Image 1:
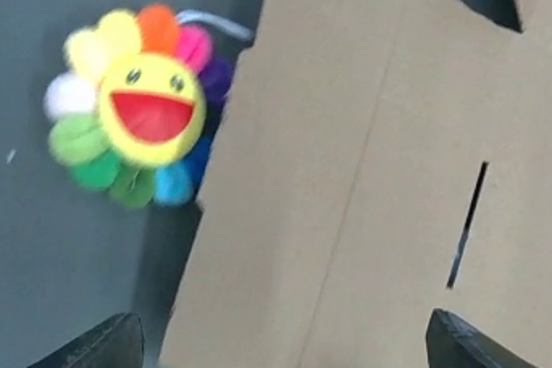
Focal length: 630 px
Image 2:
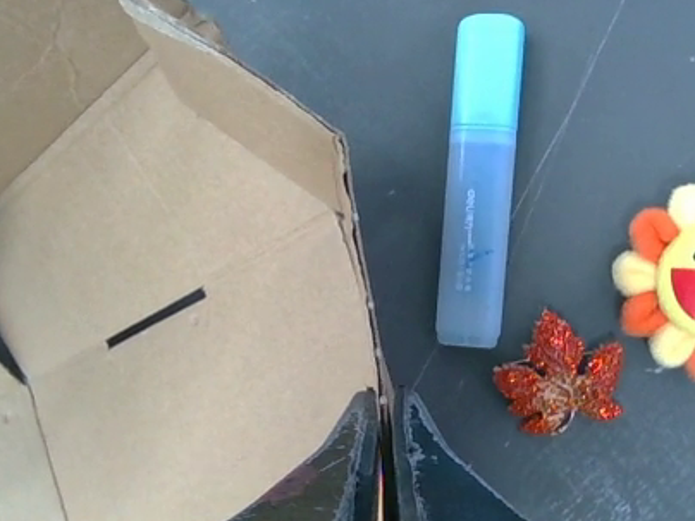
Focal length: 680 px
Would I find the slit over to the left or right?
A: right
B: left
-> B
